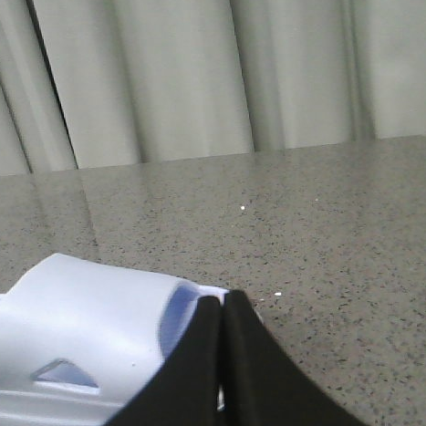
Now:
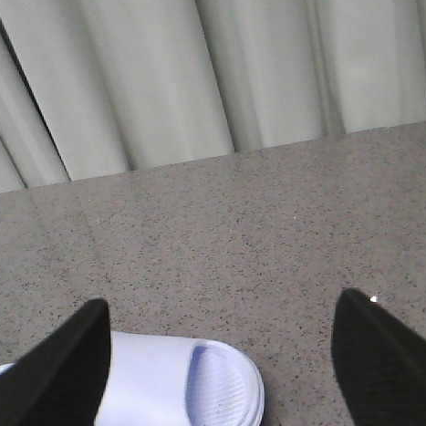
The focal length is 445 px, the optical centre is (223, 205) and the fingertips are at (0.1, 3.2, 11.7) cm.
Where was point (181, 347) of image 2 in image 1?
[163, 280]
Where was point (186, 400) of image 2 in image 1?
[161, 330]
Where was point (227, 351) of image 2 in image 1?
[221, 293]
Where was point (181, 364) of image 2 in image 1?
[160, 294]
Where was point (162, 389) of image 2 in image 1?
[133, 316]
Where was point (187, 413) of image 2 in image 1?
[158, 342]
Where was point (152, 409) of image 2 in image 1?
[114, 333]
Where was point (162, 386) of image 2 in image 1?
[134, 313]
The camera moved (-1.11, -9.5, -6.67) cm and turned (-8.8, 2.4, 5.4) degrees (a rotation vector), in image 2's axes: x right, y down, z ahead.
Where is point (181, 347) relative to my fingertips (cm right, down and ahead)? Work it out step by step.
Same point in image 1: (163, 280)
Lens distortion: small
With the camera's turn undone = (163, 280) rotated by (8.8, -2.4, -5.4) degrees = (149, 217)
Shift in y = 217 - 347 = -130 px
Pixels from centre = 217 - 205 = 12 px
Depth = (focal length × move down - pixels from centre × move ahead) / shift = (445 × (-9.5) - 12 × (-6.67)) / (-130) = (-4227.5 - (-80.04)) / (-130) = -4147.46 / (-130) = 31.9 cm
Right of the camera = (x - centre x) × depth / focal length = (181 - 223) × 31.9 / 445 = -3.0 cm
Down from the camera = (y - centre y) × depth / focal length = (347 - 205) × 31.9 / 445 = 10.2 cm
Offset = (right, down, depth) - fingertips = (-3.0, 10.2, 31.9) - (0.1, 3.2, 11.7) = (-3.1, 7.0, 20.2) cm
Between the fingers? no
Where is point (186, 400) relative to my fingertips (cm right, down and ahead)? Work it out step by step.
Same point in image 1: (161, 330)
Lens distortion: small
With the camera's turn undone = (161, 330) rotated by (8.8, -2.4, -5.4) degrees = (153, 265)
Shift in y = 265 - 400 = -135 px
Pixels from centre = 265 - 205 = 60 px
Depth = (focal length × move down - pixels from centre × move ahead) / shift = (445 × (-9.5) - 60 × (-6.67)) / (-135) = (-4227.5 - (-400.2)) / (-135) = -3827.3 / (-135) = 28.4 cm
Right of the camera ≈ -2.3 cm
Down from the camera ≈ 12.3 cm
Offset = (right, down, depth) - fingertips = (-2.3, 12.3, 28.4) - (0.1, 3.2, 11.7) = (-2.4, 9.1, 16.7) cm
Between the fingers? no
